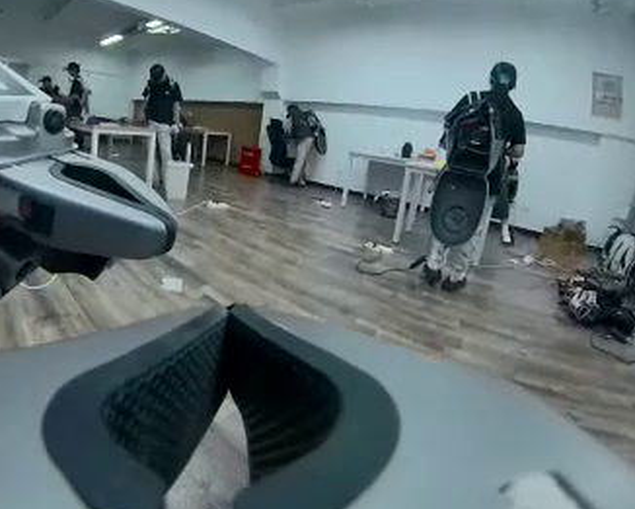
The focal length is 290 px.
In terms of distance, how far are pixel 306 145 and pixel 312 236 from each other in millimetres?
2594

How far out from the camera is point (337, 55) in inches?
174.66

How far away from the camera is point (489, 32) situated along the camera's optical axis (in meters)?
3.356

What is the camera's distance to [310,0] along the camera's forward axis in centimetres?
370.0

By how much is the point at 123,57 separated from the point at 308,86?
11.928 feet

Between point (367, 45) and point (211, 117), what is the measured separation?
10.603 ft

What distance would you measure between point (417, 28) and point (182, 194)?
431.3 centimetres

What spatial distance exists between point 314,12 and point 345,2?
0.725m

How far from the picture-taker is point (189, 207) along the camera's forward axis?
2.699m

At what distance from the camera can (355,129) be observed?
4736mm

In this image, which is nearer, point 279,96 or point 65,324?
point 65,324

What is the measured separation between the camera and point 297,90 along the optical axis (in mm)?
4955

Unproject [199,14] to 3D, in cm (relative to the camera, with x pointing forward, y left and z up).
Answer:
(270.8, 138.6, 302.8)

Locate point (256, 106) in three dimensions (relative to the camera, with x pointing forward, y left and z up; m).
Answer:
(4.801, 1.039, 2.667)

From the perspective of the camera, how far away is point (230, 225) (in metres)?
2.491

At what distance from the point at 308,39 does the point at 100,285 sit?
538.6cm

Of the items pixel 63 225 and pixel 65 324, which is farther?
pixel 65 324

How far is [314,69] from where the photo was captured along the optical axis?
469.7 centimetres

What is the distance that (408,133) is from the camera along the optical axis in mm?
4391

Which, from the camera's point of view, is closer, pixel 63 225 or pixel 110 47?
pixel 63 225

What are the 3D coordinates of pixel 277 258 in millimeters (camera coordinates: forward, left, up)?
(2107, 276, -32)

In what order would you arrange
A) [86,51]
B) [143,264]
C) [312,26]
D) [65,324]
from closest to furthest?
[65,324] → [143,264] → [86,51] → [312,26]

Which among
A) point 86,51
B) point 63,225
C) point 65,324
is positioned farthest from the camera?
point 86,51
